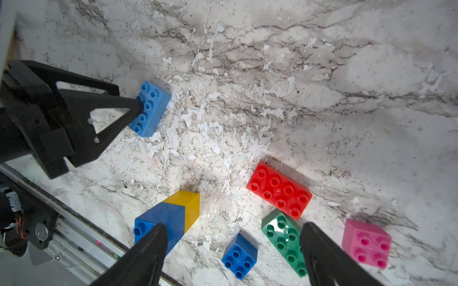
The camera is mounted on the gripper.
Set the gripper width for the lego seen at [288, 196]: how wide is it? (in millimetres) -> around 33 mm
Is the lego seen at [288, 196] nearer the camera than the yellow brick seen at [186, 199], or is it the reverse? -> the lego
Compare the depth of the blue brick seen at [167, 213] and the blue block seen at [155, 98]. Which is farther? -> the blue block
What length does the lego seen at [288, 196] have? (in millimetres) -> around 63 mm
